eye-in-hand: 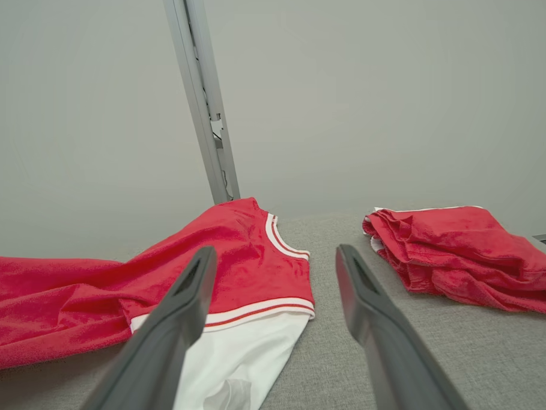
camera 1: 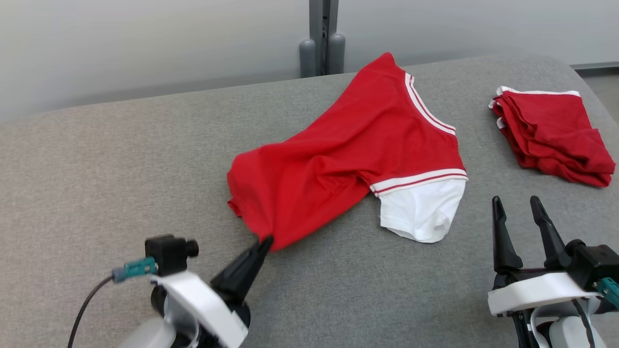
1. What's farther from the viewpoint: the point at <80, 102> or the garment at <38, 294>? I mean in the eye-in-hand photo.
The point at <80, 102>.
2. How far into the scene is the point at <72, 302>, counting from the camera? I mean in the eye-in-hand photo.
Approx. 0.245m.
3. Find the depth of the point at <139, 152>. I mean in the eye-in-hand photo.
Approx. 0.664m.
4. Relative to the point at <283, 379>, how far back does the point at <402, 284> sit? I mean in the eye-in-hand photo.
Approx. 0.072m.
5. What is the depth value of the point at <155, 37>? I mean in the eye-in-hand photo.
Approx. 0.577m.
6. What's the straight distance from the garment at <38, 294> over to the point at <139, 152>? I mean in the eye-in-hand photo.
Approx. 0.473m.
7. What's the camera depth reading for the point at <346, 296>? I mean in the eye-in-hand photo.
Approx. 0.092m.
